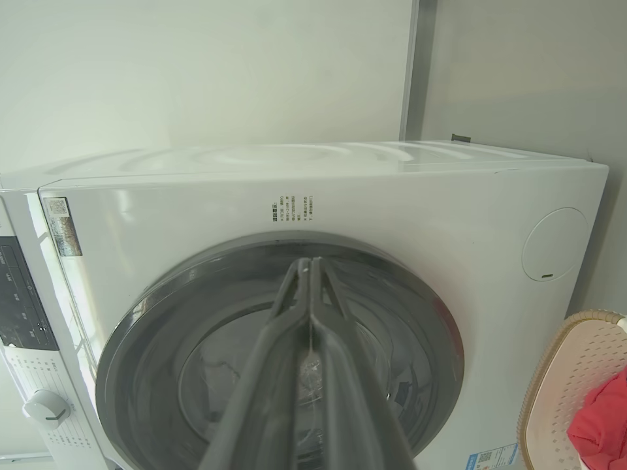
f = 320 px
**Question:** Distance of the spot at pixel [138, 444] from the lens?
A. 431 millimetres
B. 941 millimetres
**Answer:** A

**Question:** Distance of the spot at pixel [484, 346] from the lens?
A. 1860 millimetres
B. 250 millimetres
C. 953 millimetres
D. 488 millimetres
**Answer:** D

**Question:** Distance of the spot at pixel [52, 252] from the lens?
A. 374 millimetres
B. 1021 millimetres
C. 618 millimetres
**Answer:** A

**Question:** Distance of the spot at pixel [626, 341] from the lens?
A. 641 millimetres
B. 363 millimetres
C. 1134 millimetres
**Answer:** B

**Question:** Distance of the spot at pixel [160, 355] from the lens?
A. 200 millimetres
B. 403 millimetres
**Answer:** B

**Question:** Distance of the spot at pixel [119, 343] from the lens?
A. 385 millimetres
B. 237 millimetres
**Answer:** A

